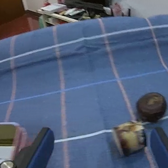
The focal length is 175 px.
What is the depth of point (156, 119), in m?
0.202
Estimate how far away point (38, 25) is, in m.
3.012
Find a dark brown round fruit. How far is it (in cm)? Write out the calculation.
Position in the image: (151, 107)
Edges: (135, 107), (167, 107)
Size in the image = 167 - 135 = 32 px
Physical size: about 4.0 cm
Distance = focal length * physical size / size in the image = 175 * 4.0 / 32 = 21.9 cm
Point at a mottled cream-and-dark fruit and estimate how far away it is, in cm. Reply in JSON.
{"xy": [130, 140], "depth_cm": 16.2}
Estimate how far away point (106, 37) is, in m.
0.303
